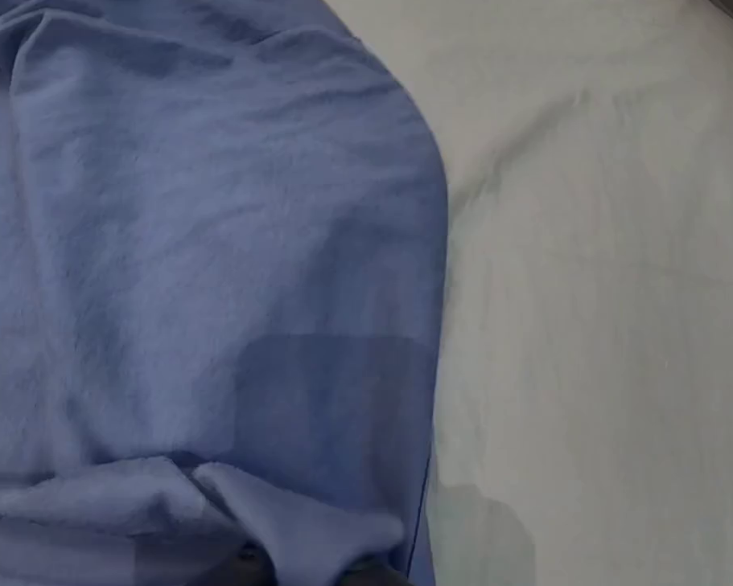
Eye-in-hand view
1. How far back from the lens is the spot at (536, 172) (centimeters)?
I'd estimate 18.4 centimeters.
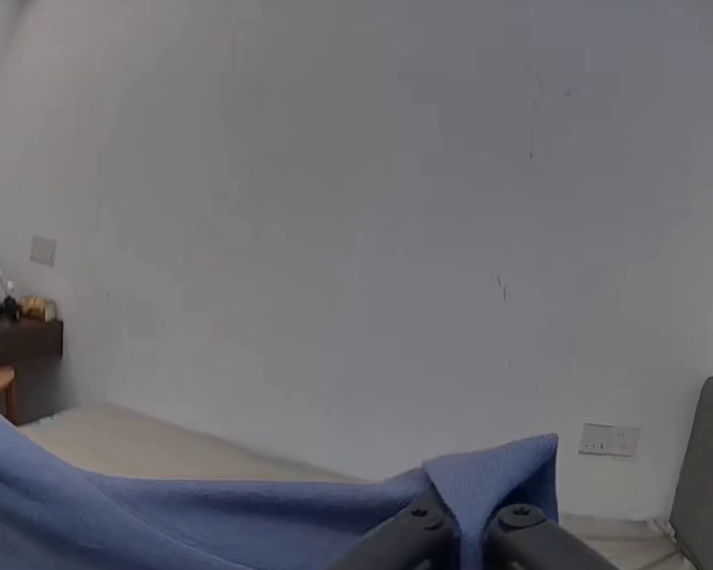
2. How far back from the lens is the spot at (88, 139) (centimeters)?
I'd estimate 170.1 centimeters.
